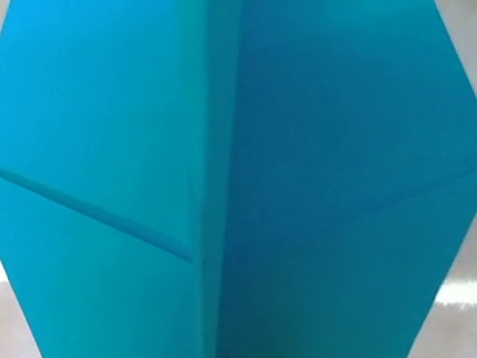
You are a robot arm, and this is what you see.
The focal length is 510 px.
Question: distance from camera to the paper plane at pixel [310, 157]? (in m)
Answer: 0.085 m

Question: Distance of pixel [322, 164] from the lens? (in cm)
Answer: 8.5 cm

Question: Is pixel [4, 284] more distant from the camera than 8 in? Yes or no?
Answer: no

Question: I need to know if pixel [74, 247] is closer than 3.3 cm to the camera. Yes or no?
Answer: no

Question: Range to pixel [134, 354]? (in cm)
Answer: 8.1 cm

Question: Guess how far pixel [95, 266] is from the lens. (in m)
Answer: 0.082 m

